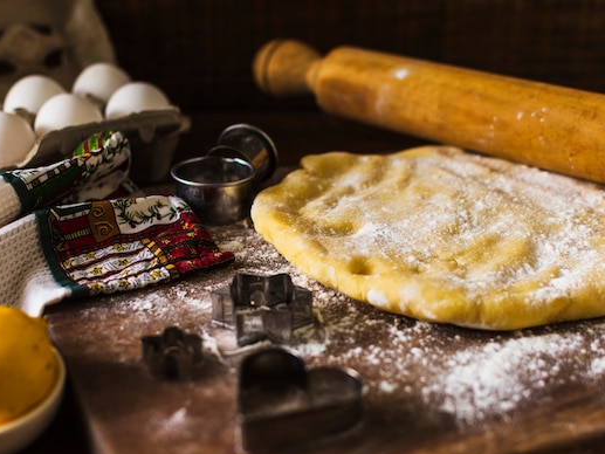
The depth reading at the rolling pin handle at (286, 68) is 39.0 inches.
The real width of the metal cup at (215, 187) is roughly 2.1 inches.
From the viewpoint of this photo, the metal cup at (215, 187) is 30.0 inches away.
